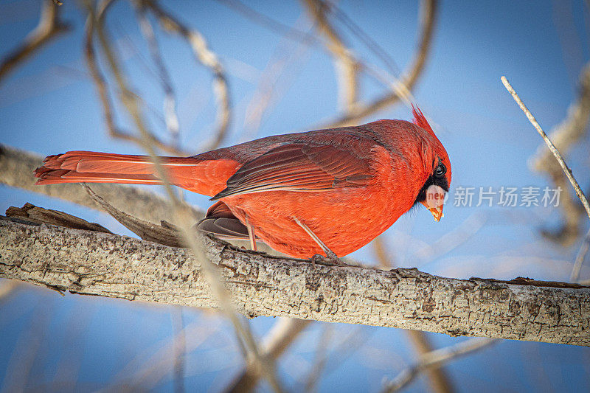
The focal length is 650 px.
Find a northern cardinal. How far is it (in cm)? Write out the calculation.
Position in the image: (294, 182)
Edges: (37, 182), (448, 182)
Span in pixels = 448 - 37 = 411 px
True span: about 20.0 cm
Distance = focal length * true span / span in pixels = 650 * 20.0 / 411 = 31.6 cm
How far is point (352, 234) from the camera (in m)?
0.319
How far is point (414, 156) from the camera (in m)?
0.334
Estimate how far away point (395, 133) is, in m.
0.342
